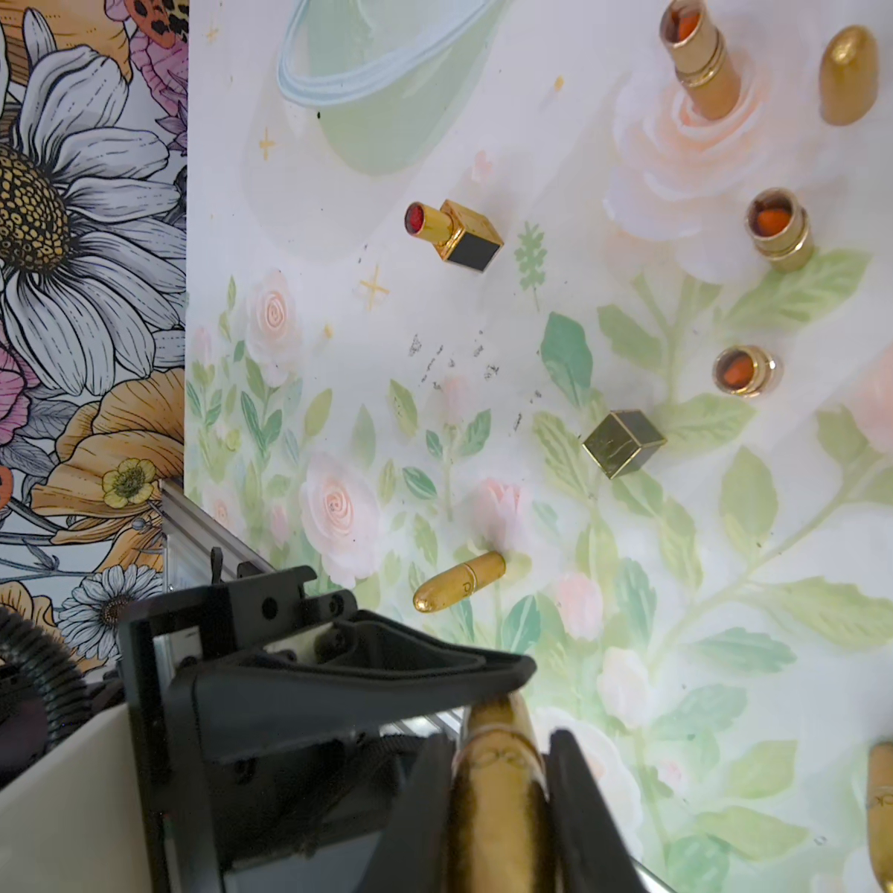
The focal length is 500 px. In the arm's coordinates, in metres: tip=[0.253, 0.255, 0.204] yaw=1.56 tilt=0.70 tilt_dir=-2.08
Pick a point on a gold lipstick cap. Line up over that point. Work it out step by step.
Gold lipstick cap: pixel (850, 53)
Where the gripper would land: (501, 751)
Offset right in the image ≈ 0.033 m
Offset up in the image ≈ 0.172 m
Image right, in the arm's axes = (cos(yaw), sin(yaw)) = (cos(1.56), sin(1.56)) = (0.011, 1.000)
Image up, in the arm's axes = (-sin(yaw), cos(yaw)) = (-1.000, 0.011)
Move = offset right * image right + offset up * image up = 0.033 * (0.011, 1.000) + 0.172 * (-1.000, 0.011) = (-0.172, 0.035) m
Goal = tip + move = (0.253, 0.255) + (-0.172, 0.035) = (0.081, 0.290) m
Distance to move = sqrt((-0.172)^2 + 0.035^2) = 0.176 m
Lined up already (within 0.02 m)? 0.176 >= 0.02, so no
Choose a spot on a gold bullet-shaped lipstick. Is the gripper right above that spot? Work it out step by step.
Gold bullet-shaped lipstick: pixel (454, 584)
Where the gripper would land: (501, 751)
Offset right in the image ≈ -0.140 m
Offset up in the image ≈ -0.045 m, ignoring height (the point only appears above the landing spot because of the viewpoint)
Image right, in the arm's axes = (cos(yaw), sin(yaw)) = (cos(1.56), sin(1.56)) = (0.011, 1.000)
Image up, in the arm's axes = (-sin(yaw), cos(yaw)) = (-1.000, 0.011)
Move = offset right * image right + offset up * image up = -0.140 * (0.011, 1.000) + (-0.045) * (-1.000, 0.011) = (0.043, -0.140) m
Goal = tip + move = (0.253, 0.255) + (0.043, -0.140) = (0.296, 0.115) m
Distance to move = sqrt(0.043^2 + (-0.140)^2) = 0.146 m
Lined up (within 0.02 m)? 0.146 >= 0.02, so no
